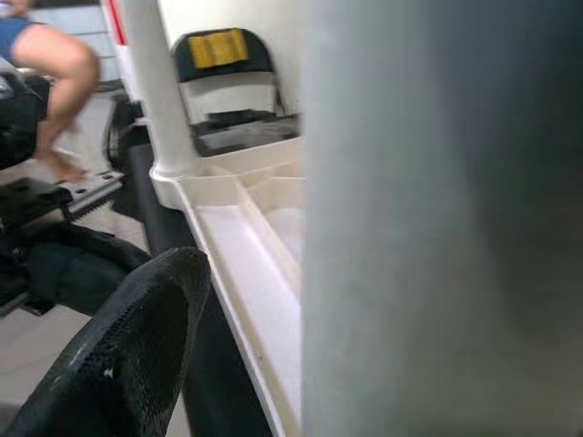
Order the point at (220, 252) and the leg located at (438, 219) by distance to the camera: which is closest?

leg located at (438, 219)

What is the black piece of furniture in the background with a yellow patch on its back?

Chair

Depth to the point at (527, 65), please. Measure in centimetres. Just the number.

6.6

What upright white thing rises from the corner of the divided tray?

Post

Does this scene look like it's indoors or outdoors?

Indoors

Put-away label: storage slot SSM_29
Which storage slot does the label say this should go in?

Slot SSM_29

